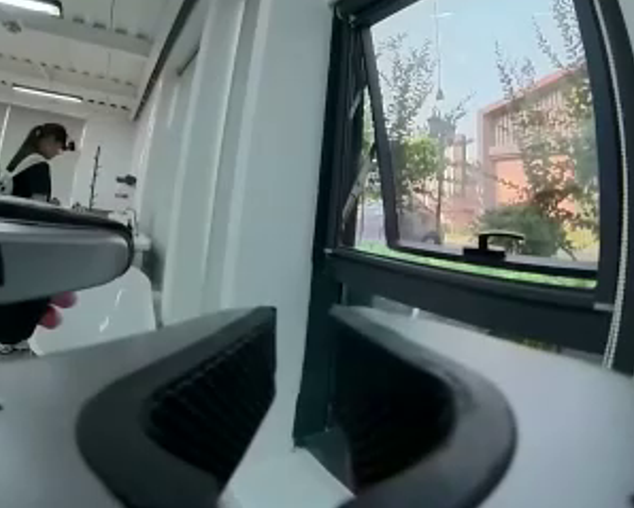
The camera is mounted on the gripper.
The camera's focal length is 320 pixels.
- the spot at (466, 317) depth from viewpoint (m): 0.629
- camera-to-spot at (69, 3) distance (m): 1.872
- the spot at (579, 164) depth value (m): 0.577
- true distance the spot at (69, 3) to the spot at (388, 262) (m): 3.520
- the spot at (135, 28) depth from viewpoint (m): 2.403
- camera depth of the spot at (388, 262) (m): 0.779
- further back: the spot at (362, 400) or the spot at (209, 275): spot at (209, 275)
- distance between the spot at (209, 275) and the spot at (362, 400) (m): 1.602
